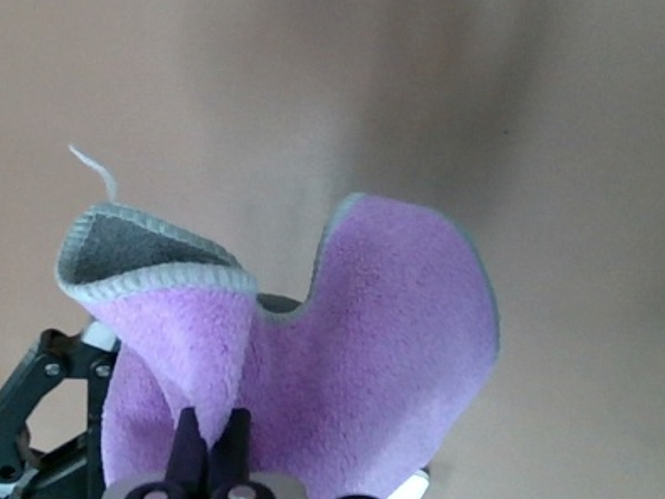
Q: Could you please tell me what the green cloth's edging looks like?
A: The cloth is purple, with grey stitched edging.
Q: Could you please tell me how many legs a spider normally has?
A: A spider normally has eight legs.
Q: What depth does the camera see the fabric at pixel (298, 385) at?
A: ~17.3 centimeters
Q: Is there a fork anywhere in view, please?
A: No, there isn't a fork.
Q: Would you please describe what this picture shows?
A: A black gripper is holding a fuzzy purple cloth with grey edging above a plain beige surface, with part of another black mechanism visible at the left.
